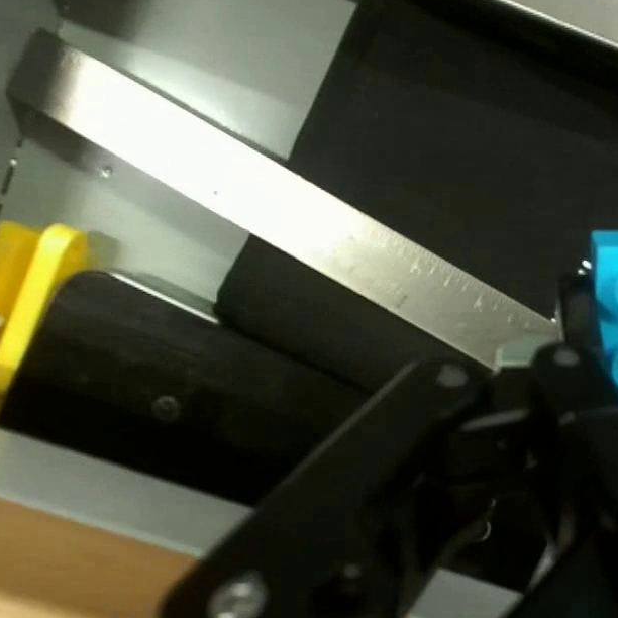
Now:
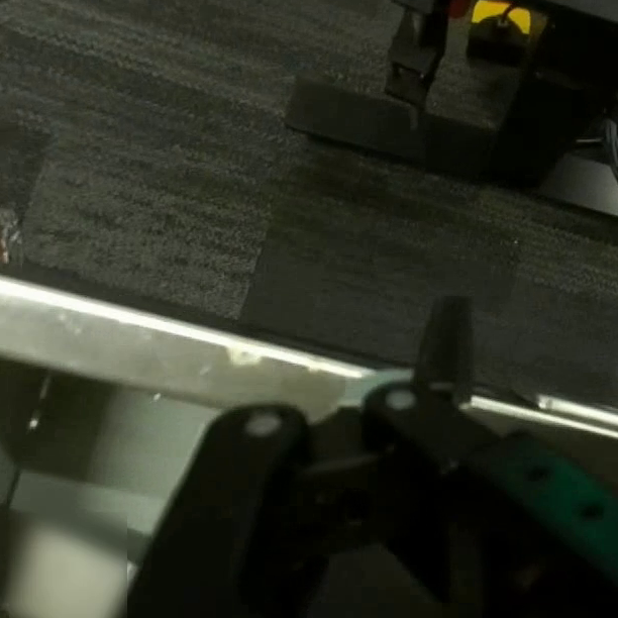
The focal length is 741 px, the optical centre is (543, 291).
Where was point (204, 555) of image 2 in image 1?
on the gripper
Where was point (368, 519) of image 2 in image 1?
on the gripper
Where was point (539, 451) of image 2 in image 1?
on the gripper
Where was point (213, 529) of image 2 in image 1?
on the gripper
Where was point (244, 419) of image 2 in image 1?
on the gripper
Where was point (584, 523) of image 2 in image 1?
on the gripper
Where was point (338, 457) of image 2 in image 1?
on the gripper
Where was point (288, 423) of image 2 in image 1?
on the gripper
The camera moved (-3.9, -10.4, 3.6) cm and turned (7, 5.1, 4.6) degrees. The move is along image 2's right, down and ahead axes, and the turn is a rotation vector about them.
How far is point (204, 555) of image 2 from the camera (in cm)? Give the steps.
Same point in image 1: it moves with the camera, so can't triangulate
Depth by eye ≈ 8.1 cm
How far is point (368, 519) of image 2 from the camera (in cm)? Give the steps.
Same point in image 1: it moves with the camera, so can't triangulate
Depth by eye ≈ 11.5 cm
